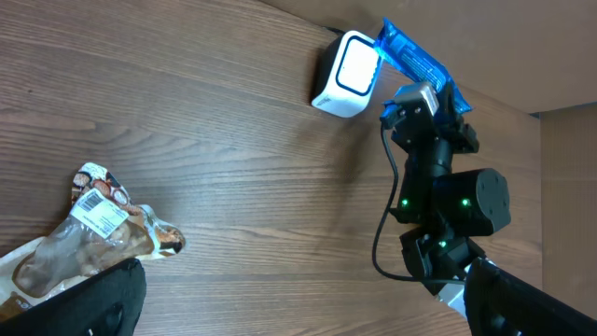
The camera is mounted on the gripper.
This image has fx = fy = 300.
So is the blue packet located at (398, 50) left of the fingers, or right of them? right
Could you estimate how far the blue packet is from the camera, in cm? Just the number. 44.2
